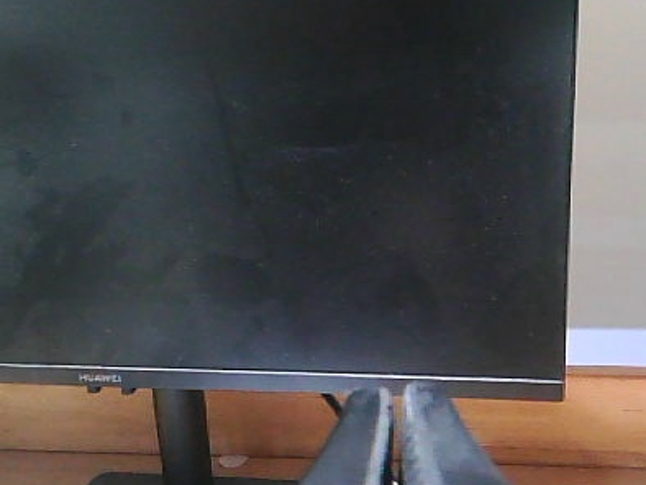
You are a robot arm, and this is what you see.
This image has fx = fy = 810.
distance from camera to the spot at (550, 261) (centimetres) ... 41.6
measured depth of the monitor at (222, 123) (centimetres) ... 43.7
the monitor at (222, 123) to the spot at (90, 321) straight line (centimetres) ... 14.7
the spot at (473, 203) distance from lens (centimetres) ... 41.9
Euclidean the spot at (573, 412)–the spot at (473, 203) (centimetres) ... 28.7
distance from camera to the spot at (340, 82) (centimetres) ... 41.8
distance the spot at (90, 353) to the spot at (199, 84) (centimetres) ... 17.7
